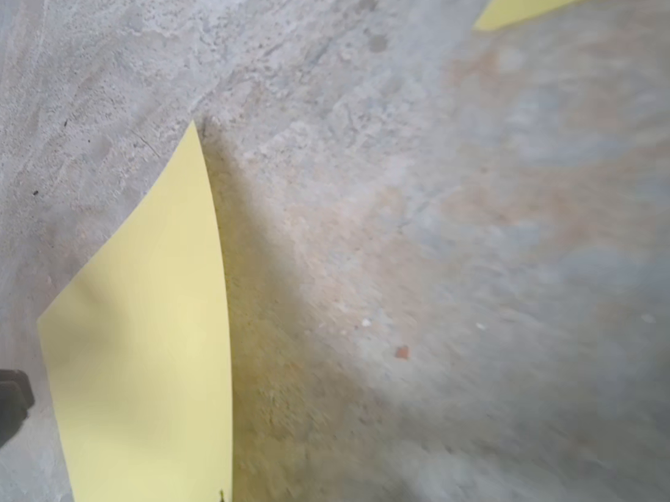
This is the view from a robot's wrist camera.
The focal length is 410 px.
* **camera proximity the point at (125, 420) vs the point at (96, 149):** The point at (125, 420)
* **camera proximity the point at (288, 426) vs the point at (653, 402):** The point at (653, 402)
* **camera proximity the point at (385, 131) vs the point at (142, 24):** The point at (385, 131)
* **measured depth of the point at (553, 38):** 116 mm
